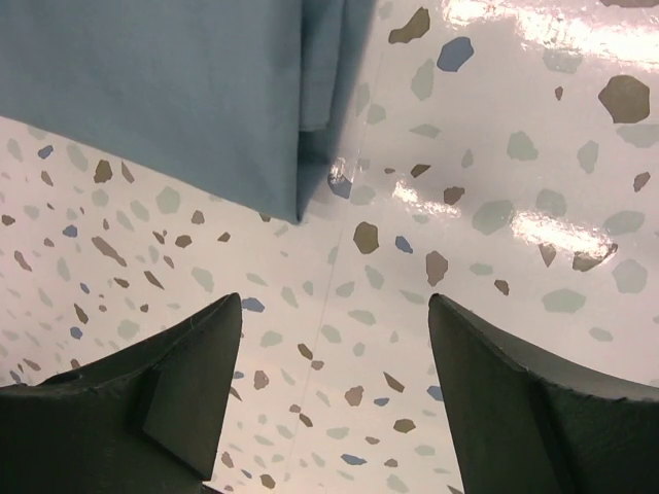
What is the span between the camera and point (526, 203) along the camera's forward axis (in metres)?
0.191

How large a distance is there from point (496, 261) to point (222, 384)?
0.149 metres

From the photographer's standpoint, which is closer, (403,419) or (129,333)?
(403,419)

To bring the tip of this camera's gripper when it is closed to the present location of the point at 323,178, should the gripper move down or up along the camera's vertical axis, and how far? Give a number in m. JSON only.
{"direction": "up", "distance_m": 0.058}

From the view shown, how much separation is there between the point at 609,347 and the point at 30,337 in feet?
1.499

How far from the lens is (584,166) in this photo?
177 mm

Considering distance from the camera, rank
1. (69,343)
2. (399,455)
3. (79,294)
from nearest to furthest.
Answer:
(399,455) < (79,294) < (69,343)

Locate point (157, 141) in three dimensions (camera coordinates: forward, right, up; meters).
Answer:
(0.214, -0.096, 0.060)

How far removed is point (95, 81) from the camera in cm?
21.0

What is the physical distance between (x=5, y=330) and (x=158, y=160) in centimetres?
29.4

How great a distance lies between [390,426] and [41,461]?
10.13 inches

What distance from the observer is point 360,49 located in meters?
0.183

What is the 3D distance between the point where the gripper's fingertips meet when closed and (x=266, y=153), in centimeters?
8.5

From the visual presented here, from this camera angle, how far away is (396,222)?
8.46 inches

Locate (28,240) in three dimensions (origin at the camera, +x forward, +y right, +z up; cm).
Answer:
(31.2, -24.1, 1.0)

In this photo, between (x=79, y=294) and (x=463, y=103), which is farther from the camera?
(x=79, y=294)

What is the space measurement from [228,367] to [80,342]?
293 mm

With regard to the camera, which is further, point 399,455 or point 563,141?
point 399,455

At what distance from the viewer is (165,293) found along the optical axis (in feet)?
0.955

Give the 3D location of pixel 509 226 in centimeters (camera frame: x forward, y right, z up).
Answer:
(19.8, 8.4, 1.3)

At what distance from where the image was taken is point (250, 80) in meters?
0.179

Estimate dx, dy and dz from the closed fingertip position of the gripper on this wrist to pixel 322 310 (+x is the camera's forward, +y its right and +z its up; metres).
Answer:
(0.105, -0.008, -0.018)

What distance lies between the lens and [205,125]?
0.652ft

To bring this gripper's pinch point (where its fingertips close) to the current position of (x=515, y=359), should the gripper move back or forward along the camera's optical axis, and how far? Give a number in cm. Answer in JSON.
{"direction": "back", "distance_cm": 6.5}

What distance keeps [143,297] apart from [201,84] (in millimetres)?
177

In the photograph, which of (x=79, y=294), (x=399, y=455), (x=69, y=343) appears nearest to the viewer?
(x=399, y=455)

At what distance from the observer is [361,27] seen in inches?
7.05
